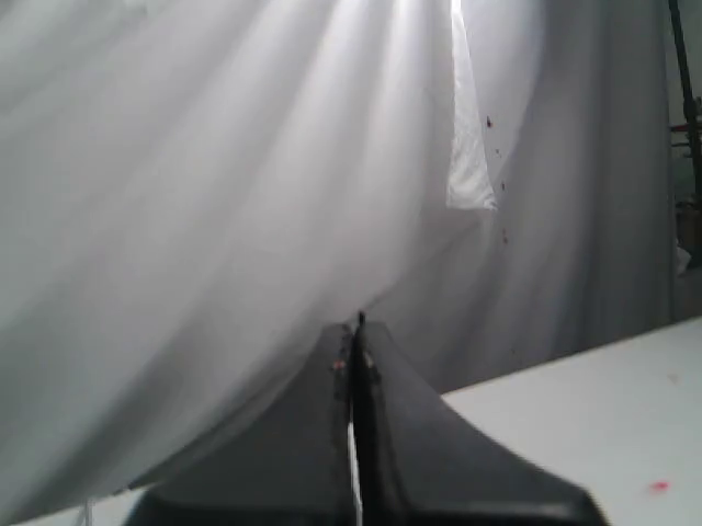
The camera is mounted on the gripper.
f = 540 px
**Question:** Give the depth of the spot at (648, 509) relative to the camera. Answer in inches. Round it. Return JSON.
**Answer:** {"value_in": 19}

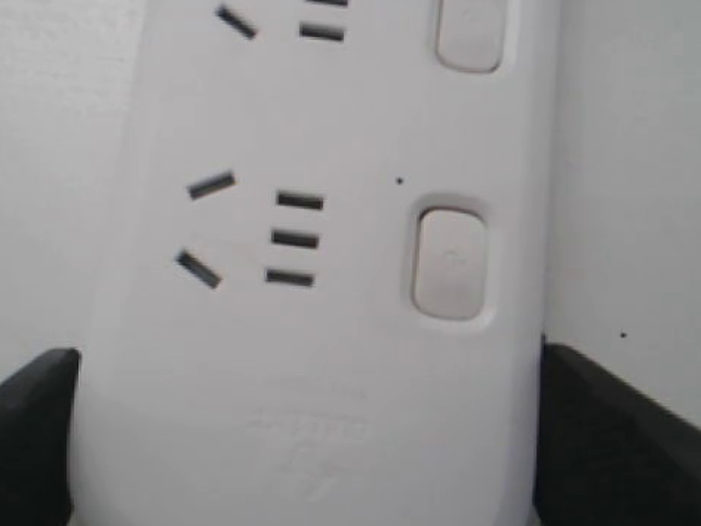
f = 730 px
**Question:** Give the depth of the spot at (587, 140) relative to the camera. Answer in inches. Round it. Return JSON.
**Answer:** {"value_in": 6}

